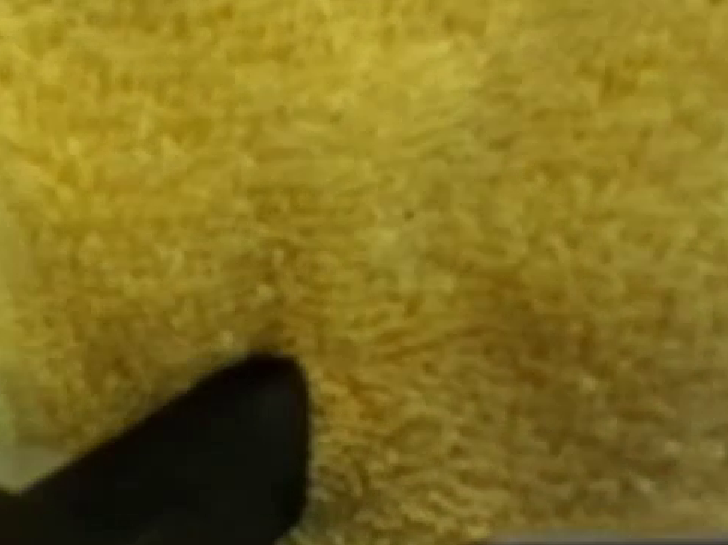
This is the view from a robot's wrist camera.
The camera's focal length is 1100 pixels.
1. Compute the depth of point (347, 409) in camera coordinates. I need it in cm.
14.6 cm or so.
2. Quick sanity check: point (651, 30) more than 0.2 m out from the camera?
No
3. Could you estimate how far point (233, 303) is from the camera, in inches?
Roughly 5.5 in.
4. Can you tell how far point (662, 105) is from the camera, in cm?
12.6 cm.
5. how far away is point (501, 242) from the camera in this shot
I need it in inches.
Its depth is about 5.4 in.
